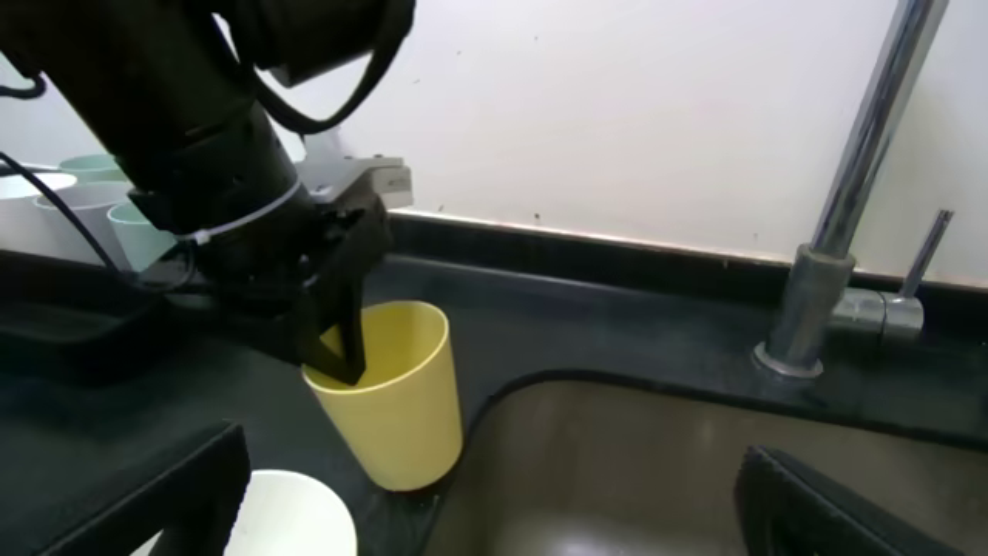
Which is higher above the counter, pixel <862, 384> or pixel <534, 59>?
pixel <534, 59>
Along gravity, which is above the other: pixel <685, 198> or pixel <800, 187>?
pixel <800, 187>
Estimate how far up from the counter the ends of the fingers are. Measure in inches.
6.4 inches
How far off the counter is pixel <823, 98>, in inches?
7.2 inches
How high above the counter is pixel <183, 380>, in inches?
0.0 inches
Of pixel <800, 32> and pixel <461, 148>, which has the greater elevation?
pixel <800, 32>
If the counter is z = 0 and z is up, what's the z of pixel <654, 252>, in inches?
1.7 inches
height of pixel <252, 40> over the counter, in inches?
8.9 inches
